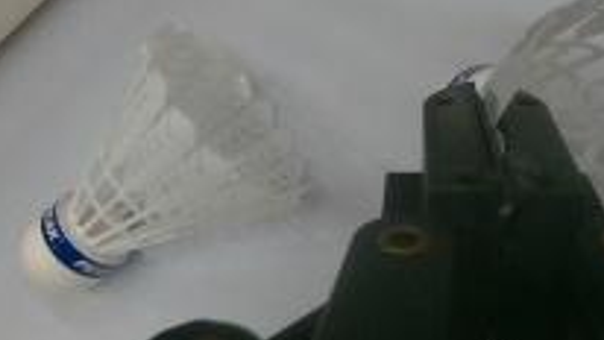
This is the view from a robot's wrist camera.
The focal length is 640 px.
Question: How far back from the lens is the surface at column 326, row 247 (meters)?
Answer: Roughly 0.194m from the viewpoint.

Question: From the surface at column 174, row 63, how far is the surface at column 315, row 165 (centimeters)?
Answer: roughly 5.9cm

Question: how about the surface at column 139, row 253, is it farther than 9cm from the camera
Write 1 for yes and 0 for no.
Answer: 1

